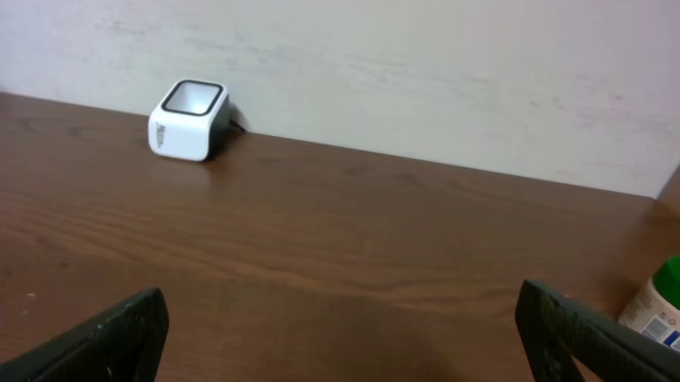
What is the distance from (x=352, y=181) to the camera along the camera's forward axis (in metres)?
0.503

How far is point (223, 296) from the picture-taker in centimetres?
29.9

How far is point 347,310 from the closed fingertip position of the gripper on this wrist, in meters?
0.223

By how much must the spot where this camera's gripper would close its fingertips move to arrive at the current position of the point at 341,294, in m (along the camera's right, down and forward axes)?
(0.005, 0.063, 0.225)

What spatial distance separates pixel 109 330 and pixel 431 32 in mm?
542

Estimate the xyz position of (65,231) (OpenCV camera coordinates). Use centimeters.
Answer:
(-26.9, 4.2, 33.8)

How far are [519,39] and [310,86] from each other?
1.051 ft

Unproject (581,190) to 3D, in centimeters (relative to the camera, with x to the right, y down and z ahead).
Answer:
(42.4, 0.2, 59.2)

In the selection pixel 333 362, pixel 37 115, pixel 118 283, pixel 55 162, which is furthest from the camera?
pixel 37 115

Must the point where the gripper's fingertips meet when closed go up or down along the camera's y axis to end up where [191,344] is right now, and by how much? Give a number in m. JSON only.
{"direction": "down", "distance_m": 0.082}

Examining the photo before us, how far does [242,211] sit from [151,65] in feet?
1.130

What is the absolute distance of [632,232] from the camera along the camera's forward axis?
0.492 meters

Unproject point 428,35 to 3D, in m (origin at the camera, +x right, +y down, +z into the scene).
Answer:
(0.136, -0.229, 0.510)

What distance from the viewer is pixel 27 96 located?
0.608 metres

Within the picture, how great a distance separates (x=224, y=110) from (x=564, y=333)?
517 millimetres

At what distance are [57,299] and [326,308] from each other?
218 mm

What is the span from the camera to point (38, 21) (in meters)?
0.551

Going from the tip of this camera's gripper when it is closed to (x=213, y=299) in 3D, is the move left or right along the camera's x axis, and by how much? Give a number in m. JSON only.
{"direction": "left", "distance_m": 0.106}

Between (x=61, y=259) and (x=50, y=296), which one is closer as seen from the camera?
(x=50, y=296)

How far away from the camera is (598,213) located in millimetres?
529

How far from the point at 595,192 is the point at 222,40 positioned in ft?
2.208

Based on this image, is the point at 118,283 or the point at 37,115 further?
the point at 37,115

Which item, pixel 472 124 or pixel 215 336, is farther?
pixel 472 124

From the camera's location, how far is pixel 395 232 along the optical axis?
0.412 m

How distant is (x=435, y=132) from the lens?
580mm

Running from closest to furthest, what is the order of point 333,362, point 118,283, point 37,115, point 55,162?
point 333,362
point 118,283
point 55,162
point 37,115

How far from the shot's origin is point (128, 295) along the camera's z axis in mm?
287
